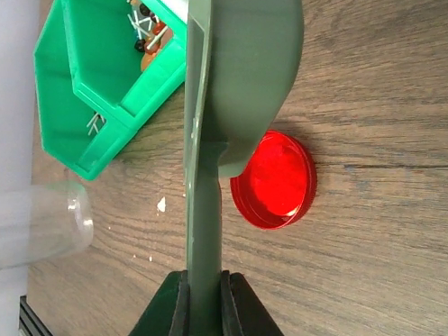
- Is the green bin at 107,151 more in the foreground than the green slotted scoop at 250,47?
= no
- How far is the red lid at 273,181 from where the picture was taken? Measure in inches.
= 9.6
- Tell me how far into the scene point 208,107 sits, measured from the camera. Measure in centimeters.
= 8.1
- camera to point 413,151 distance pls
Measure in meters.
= 0.182
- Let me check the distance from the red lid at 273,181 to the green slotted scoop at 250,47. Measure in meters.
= 0.175
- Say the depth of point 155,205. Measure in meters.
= 0.354
